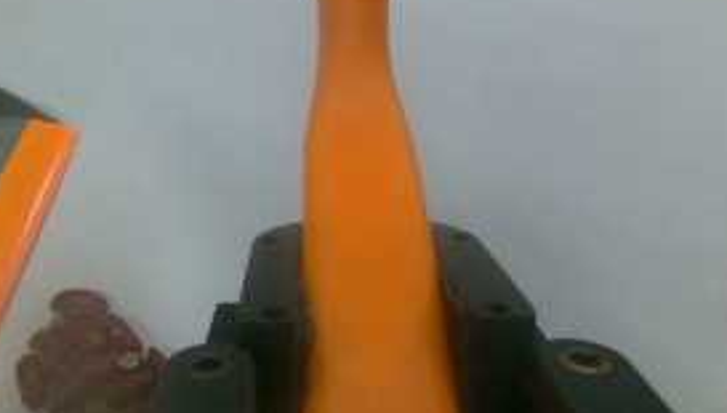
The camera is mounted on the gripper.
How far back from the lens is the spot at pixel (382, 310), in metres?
I'd say 0.085 metres.
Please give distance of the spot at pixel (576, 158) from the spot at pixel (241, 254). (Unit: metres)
About 0.119 metres apart.
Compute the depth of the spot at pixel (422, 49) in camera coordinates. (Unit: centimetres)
It's 24.2 centimetres away.
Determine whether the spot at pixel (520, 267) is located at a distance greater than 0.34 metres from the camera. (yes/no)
no
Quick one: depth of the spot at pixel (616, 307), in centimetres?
The camera is 17.1 centimetres from the spot at pixel (616, 307).
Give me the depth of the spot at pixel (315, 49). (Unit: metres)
Roughly 0.240 metres from the viewpoint.
